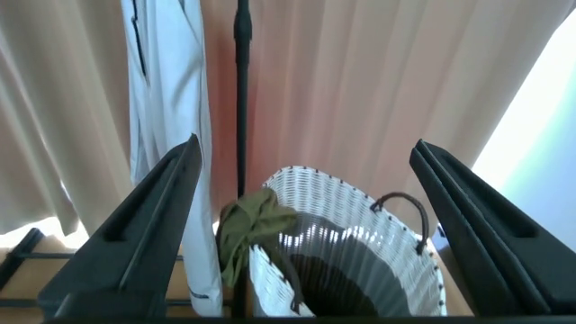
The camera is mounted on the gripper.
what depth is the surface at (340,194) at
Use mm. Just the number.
775
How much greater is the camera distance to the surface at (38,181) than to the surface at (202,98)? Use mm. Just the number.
435
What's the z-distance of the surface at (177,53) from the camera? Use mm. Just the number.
376
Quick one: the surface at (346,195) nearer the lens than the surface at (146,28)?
nope
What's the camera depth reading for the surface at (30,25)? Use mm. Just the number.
643
